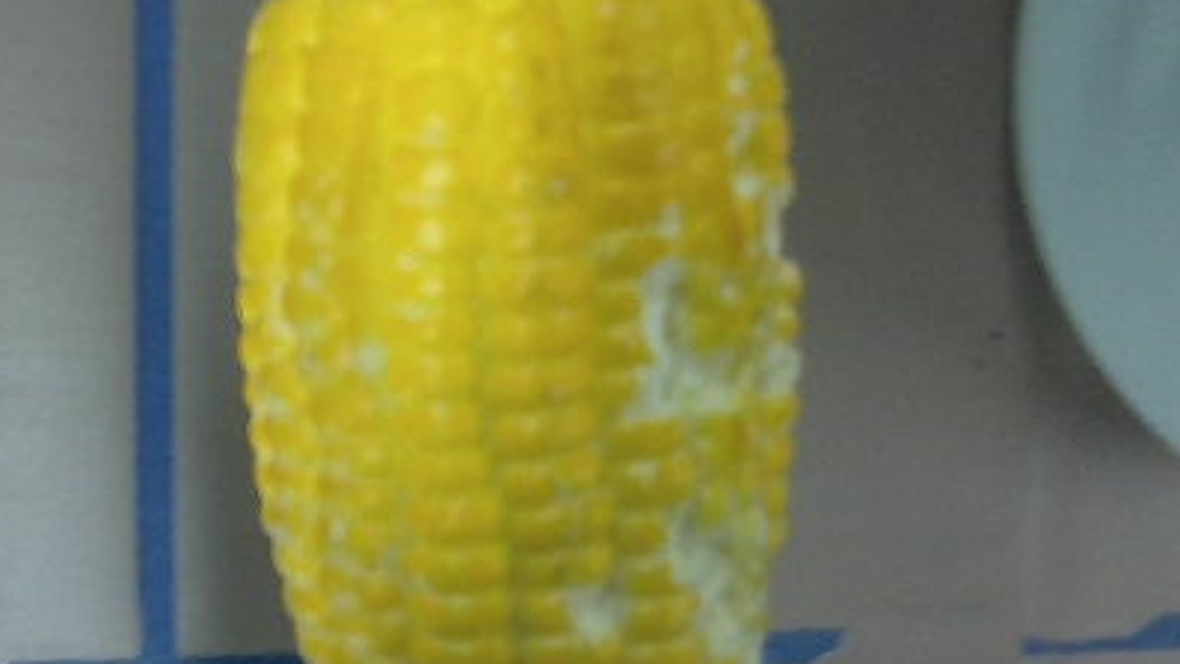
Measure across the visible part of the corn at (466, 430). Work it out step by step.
True size ≈ 4.6 cm
Endpoints: (250, 436), (793, 423)
Apparent size = √((793 − 250)² + (436 − 423)²) = 543 px
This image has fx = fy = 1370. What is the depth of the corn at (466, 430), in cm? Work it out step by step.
Depth = focal length × true size ÷ apparent size = 1370 × 4.6 ÷ 543 = 11.6 cm
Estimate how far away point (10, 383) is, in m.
0.357
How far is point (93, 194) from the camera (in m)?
0.354
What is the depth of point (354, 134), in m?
0.108
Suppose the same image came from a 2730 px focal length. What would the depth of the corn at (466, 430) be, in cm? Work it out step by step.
Depth = focal length × true size ÷ apparent size = 2730 × 4.6 ÷ 543 = 23.1 cm
